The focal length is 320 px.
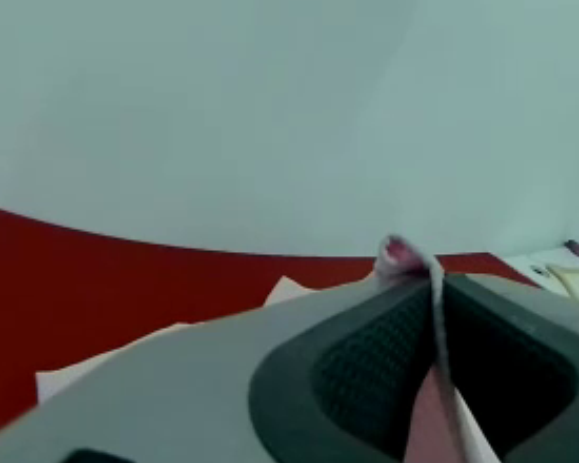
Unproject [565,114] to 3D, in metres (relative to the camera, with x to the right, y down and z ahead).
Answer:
(0.773, -0.295, 0.635)

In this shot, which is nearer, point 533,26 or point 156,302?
point 156,302

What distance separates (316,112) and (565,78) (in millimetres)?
733

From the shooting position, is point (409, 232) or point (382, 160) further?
point (409, 232)

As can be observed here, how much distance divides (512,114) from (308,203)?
50.4 cm

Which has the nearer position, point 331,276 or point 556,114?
point 331,276

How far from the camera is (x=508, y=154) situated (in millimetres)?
615

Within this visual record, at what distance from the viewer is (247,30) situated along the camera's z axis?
0.34 metres

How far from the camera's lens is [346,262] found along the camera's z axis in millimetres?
575

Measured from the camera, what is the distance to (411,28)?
38.5 cm

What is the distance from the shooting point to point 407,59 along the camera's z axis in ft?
1.36

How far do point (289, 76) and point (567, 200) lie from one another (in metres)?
1.13

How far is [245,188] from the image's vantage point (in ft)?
1.48

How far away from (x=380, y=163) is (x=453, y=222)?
10.92 inches

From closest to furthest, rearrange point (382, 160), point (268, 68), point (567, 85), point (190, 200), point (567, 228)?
1. point (268, 68)
2. point (190, 200)
3. point (382, 160)
4. point (567, 85)
5. point (567, 228)

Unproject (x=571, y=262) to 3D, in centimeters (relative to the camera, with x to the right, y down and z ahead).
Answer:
(94.5, 18.7, 86.3)

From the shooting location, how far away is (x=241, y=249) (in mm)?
501

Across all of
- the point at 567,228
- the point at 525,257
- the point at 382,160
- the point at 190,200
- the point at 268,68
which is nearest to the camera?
the point at 268,68

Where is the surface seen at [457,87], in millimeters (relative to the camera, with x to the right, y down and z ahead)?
(288, -249, 470)

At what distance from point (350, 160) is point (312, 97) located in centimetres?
12.0

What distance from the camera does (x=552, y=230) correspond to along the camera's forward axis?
0.93 metres

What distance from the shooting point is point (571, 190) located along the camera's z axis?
2.835 feet

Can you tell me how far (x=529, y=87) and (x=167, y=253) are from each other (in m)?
0.78
